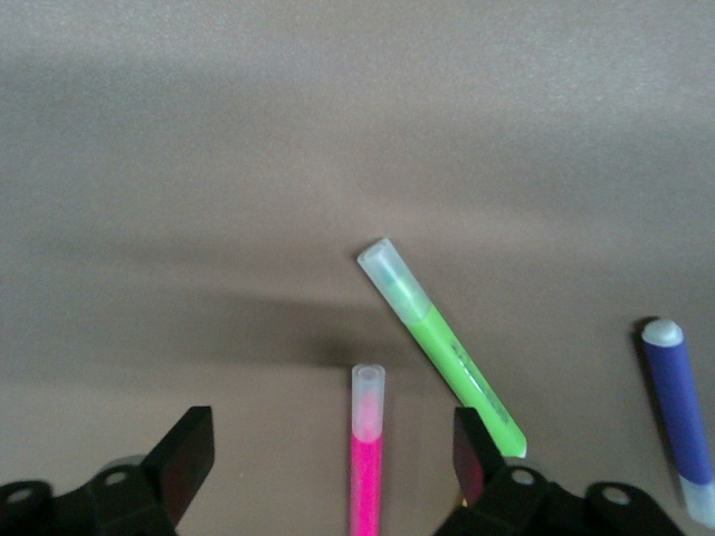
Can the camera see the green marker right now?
Yes
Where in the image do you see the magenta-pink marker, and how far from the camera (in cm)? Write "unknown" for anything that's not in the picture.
x=368, y=460, 22 cm
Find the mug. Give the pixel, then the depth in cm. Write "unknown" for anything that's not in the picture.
unknown
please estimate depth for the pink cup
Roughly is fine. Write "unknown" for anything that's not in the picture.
unknown
